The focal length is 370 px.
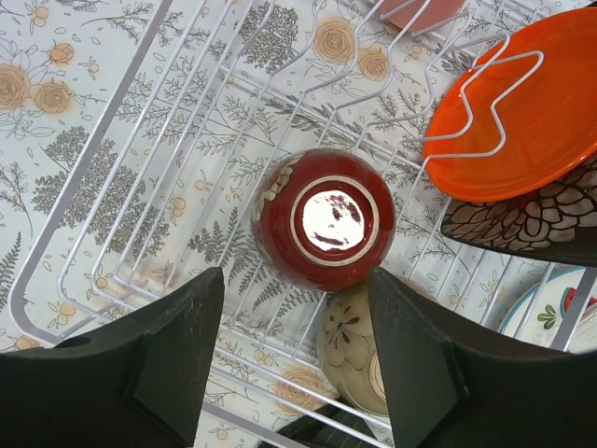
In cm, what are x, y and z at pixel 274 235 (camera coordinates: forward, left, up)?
(24.7, 1.6, -0.5)

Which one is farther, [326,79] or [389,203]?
[326,79]

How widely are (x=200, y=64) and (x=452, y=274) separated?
29.3cm

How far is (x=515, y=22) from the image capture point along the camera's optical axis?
0.337 meters

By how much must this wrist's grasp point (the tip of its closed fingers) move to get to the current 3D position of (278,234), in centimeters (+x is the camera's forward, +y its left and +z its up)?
(9.4, 1.2, 1.5)

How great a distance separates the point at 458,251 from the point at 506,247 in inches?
4.03

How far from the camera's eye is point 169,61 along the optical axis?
31.9cm

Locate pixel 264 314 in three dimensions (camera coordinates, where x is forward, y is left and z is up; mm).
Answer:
(323, 30, -76)

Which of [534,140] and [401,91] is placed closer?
[534,140]

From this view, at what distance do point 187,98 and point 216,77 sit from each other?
0.105 feet

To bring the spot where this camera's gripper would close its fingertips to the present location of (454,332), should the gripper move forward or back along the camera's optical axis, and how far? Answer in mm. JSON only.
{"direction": "back", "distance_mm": 68}

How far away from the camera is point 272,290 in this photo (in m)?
0.323

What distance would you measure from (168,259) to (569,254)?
0.287 m

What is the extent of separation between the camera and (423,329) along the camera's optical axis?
8.5 centimetres

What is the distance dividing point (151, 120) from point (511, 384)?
1.089 ft

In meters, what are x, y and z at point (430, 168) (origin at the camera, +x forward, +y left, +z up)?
(0.302, -0.109, 0.049)

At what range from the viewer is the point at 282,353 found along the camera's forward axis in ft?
1.018

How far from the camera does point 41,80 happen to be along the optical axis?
1.027 ft

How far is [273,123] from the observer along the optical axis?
324 millimetres

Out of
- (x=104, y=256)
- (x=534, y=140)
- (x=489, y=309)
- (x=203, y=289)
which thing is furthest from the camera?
(x=104, y=256)

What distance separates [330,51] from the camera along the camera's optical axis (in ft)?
1.073

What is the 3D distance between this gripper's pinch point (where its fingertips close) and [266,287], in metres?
0.179

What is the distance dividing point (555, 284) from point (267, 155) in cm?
28.2

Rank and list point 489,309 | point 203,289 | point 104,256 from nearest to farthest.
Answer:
1. point 203,289
2. point 489,309
3. point 104,256

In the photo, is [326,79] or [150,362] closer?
[150,362]

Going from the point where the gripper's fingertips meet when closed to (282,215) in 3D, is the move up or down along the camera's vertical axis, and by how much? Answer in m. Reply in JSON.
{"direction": "up", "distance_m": 0.028}

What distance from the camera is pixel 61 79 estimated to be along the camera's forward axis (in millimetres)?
314
